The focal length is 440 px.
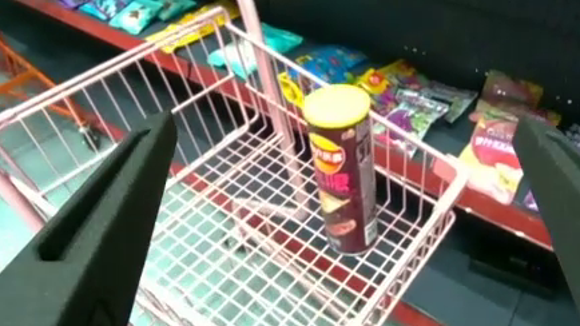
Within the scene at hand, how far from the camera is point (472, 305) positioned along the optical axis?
0.989m

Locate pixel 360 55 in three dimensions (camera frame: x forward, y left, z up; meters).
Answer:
(1.018, -0.168, 0.253)

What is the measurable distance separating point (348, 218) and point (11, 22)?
7.471 feet

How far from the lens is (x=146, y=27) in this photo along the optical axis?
1.177 m

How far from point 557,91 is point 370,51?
0.419 meters

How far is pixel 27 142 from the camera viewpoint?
68.61 inches

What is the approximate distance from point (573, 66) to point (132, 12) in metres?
1.072

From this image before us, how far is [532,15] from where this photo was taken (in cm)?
78.0

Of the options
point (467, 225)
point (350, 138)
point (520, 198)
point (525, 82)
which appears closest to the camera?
point (350, 138)

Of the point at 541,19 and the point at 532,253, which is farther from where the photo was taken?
the point at 532,253

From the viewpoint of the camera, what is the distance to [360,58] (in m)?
1.008

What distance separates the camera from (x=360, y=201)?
48.1cm

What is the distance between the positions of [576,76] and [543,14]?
13.9 centimetres

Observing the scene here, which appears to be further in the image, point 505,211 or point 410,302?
point 410,302

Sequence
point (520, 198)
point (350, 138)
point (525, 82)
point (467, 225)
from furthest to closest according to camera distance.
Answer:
point (467, 225)
point (525, 82)
point (520, 198)
point (350, 138)

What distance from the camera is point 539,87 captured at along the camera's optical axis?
0.854 m

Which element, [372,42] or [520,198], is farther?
[372,42]

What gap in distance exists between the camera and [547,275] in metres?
0.965

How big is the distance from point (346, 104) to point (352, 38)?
68.7 centimetres

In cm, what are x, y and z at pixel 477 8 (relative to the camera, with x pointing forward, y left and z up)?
(83.5, -37.2, 30.5)

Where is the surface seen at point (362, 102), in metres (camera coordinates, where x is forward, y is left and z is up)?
(0.433, -0.074, 0.060)

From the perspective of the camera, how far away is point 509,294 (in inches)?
39.07

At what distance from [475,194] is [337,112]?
0.412m
